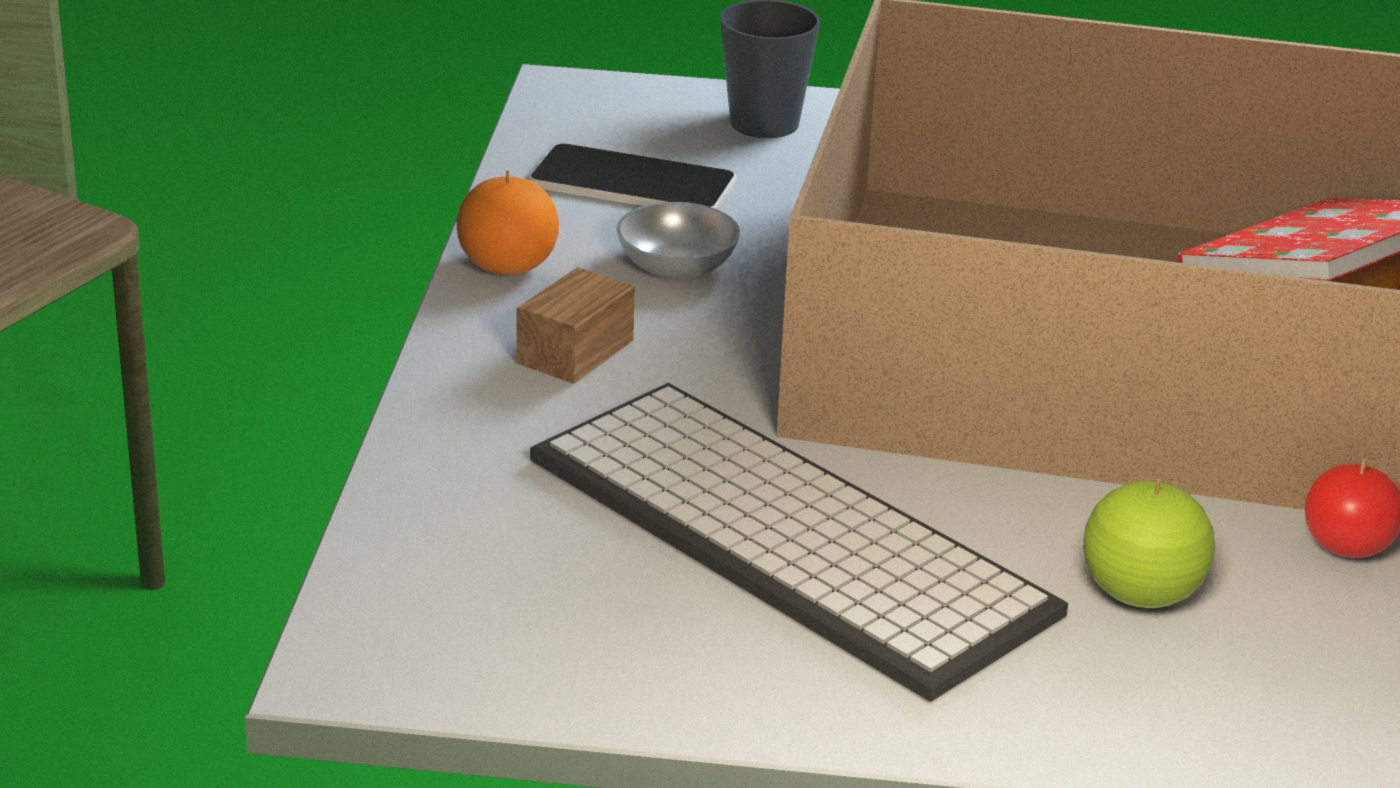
nearer to lens (the keyboard at 802,539 / the cup at 767,64): The keyboard
nearer of the spot at 1336,403 and the bowl at 678,238: The spot at 1336,403
distance camera to the spot at 955,720: 1.51 m
